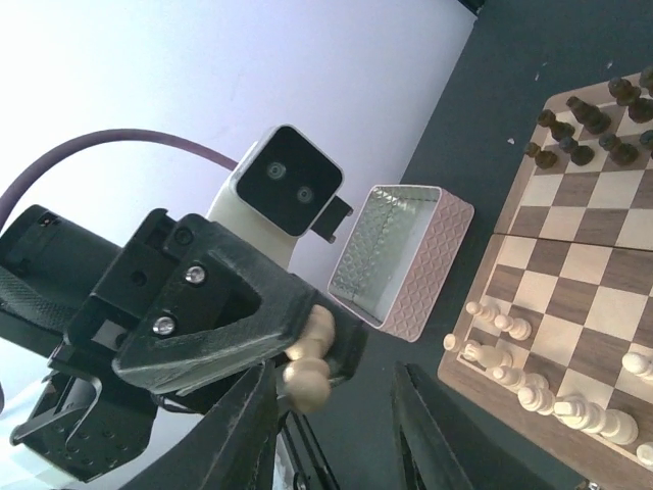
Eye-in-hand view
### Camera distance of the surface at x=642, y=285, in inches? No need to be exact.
10 inches

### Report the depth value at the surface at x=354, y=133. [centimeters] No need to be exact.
66 centimeters

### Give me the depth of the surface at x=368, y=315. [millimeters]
520 millimeters

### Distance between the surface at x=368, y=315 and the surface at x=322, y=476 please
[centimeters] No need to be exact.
20 centimeters

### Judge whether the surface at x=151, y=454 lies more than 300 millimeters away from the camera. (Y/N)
Y

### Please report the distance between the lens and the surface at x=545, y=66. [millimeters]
435 millimeters

